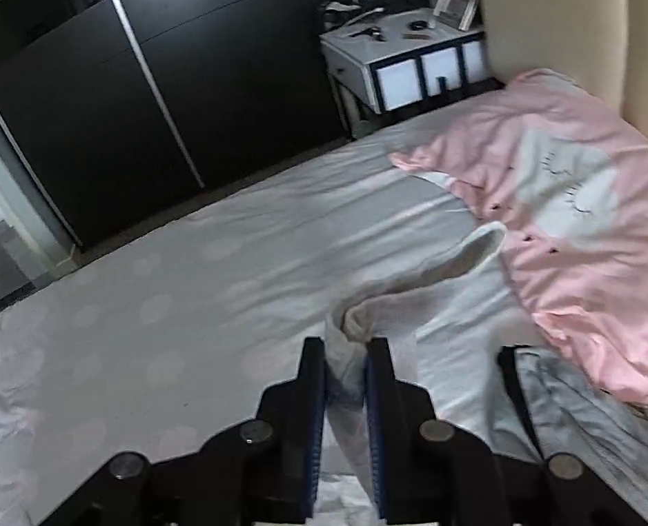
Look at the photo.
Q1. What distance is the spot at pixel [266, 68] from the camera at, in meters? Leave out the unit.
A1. 1.609

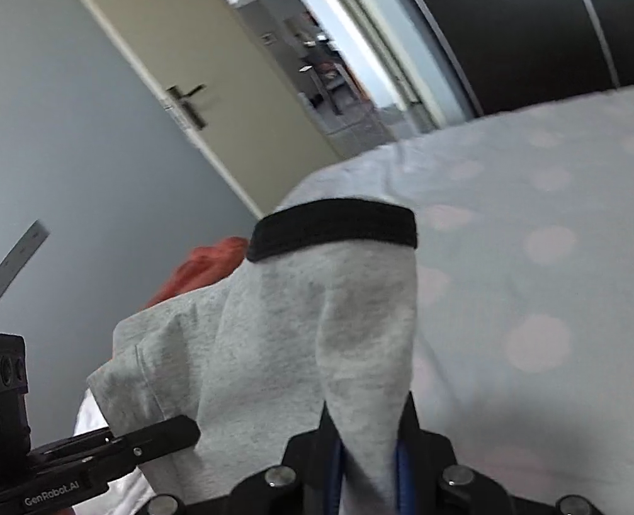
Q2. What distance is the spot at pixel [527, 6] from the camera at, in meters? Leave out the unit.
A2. 1.184

